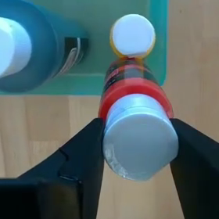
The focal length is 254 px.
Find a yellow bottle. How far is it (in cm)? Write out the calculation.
Position in the image: (132, 34)
Edge pixels: (110, 36), (155, 36)
Size in pixels = 155 - 110 = 45 px
Real size: about 2.9 cm
Distance from the camera = focal length * real size / size in pixels = 254 * 2.9 / 45 = 16.4 cm
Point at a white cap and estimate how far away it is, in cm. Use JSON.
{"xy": [138, 147], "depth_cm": 8.8}
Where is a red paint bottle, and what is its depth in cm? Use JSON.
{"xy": [135, 95], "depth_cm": 10.4}
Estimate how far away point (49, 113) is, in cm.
27.5
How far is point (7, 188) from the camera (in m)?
0.04
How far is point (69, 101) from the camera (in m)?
0.27
